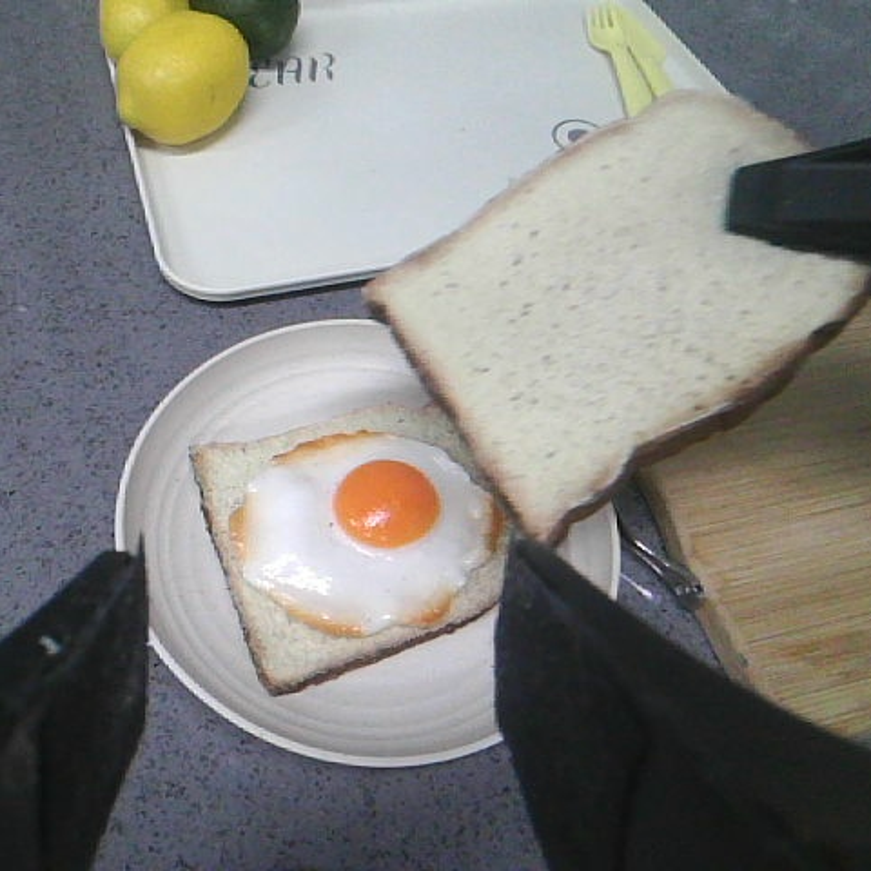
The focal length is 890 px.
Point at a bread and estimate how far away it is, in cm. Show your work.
Pixel: (590, 327)
Edge pixels: (545, 163), (723, 426)
Size in pixels = sqrt((723 - 545)^2 + (426 - 163)^2) = 318 px
True size ≈ 10.1 cm
Distance = focal length * true size / size in pixels = 890 * 10.1 / 318 = 28.3 cm
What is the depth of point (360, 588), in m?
0.33
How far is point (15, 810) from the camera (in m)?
0.08
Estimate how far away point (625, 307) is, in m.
0.27
